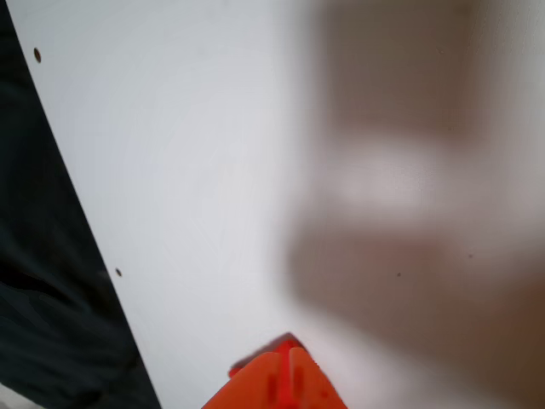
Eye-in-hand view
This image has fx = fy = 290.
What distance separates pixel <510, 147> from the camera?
around 7.9 cm
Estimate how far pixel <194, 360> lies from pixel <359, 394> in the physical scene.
around 13.0 cm
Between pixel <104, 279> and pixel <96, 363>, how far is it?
around 17.7 cm
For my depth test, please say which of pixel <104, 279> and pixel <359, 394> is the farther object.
pixel <104, 279>
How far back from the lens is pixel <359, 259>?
around 11.6 cm
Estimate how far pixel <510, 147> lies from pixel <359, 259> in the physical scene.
around 6.0 cm
